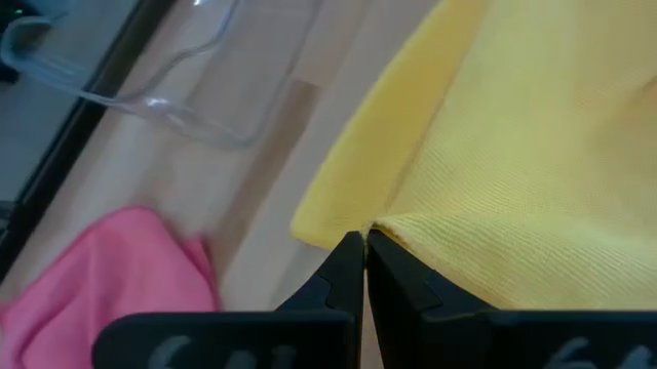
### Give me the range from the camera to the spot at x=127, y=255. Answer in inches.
10.6 in

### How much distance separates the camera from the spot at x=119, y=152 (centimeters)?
32.4 cm

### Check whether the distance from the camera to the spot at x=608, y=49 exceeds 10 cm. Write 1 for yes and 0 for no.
1

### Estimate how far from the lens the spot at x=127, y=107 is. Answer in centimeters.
33.6 cm

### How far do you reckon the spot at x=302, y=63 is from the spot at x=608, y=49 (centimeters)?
20.7 cm

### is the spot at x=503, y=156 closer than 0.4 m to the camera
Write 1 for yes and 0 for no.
1

